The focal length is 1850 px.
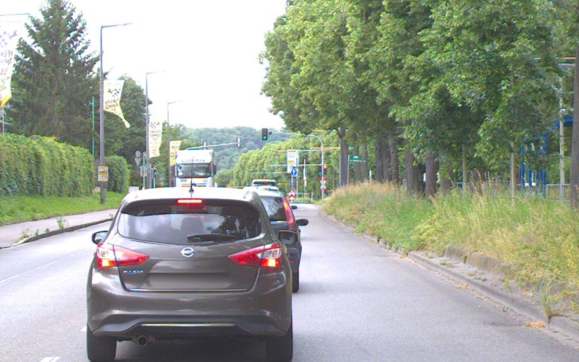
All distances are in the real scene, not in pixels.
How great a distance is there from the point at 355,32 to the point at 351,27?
0.77ft

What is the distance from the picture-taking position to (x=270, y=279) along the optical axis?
15.1 metres

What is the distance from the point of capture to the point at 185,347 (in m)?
15.8

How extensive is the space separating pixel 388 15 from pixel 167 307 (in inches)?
1656

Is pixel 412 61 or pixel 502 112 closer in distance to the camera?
pixel 502 112

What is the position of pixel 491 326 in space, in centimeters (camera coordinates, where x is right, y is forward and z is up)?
(226, 2073, -162)

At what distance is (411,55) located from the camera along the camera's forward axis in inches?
2136

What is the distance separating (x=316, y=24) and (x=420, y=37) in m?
23.5

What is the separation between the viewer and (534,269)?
25137mm

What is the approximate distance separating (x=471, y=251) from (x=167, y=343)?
65.6 ft

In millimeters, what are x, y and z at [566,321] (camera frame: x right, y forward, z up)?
(3059, 20368, -1546)

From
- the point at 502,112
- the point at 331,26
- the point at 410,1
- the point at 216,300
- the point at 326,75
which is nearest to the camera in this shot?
the point at 216,300

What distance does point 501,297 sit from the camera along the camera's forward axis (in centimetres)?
2612

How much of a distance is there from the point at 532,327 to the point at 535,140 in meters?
18.0

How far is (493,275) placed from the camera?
1170 inches

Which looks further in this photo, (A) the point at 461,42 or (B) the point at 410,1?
(B) the point at 410,1

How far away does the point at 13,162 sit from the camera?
79.8 metres

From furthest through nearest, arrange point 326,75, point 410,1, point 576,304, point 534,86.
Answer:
point 326,75 → point 410,1 → point 534,86 → point 576,304

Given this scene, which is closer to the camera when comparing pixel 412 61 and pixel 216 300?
pixel 216 300

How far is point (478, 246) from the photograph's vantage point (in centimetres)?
3424

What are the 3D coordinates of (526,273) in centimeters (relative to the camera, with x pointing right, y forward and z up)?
(343, 2676, -134)

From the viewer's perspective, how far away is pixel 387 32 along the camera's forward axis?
56028 mm

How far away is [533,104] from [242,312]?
25.4 metres
